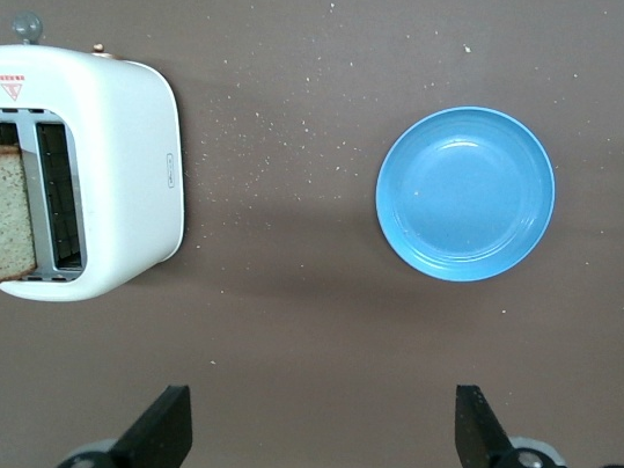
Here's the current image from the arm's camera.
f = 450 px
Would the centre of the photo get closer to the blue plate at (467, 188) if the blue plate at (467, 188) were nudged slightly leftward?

yes

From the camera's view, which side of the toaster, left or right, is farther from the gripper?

left

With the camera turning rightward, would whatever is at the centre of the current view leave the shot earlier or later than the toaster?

later

